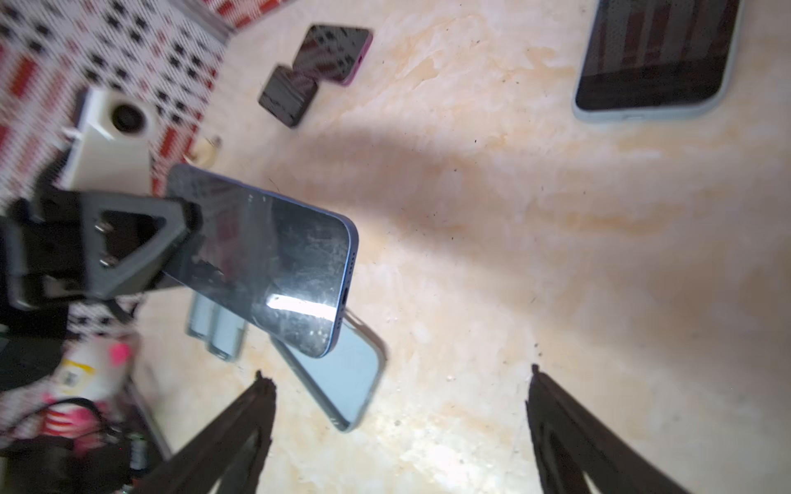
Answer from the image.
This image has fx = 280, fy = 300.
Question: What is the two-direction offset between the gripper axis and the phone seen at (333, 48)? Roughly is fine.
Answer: Move 9cm left and 14cm up.

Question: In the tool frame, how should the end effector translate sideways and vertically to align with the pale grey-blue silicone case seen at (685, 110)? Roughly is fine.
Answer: Shift 16cm right and 8cm up.

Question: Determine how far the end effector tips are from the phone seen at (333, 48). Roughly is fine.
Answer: Something like 42cm.

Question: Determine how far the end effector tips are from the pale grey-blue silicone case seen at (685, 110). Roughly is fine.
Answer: Something like 21cm.

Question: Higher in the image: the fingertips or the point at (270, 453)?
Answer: In the image, the fingertips appear higher than the point at (270, 453).

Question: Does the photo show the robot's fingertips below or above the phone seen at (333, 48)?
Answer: In the photo, the robot's fingertips are below the phone seen at (333, 48).

